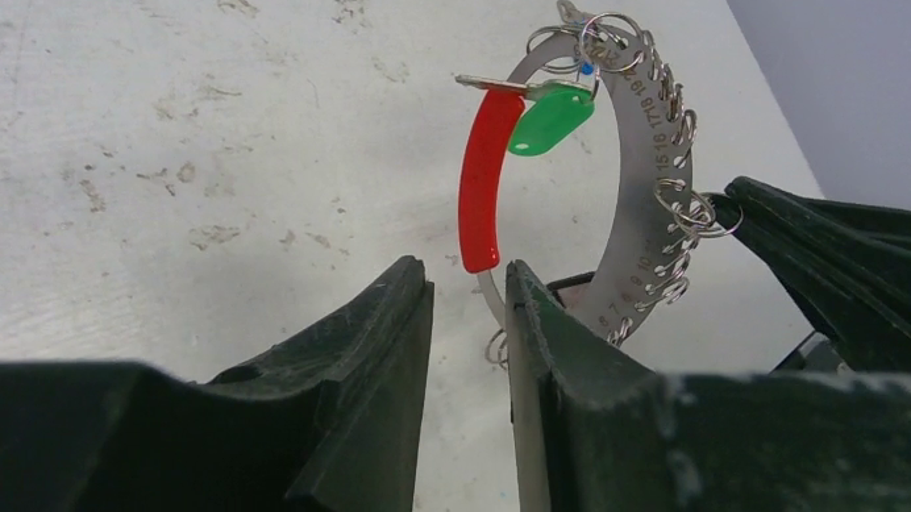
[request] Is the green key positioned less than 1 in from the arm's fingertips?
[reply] no
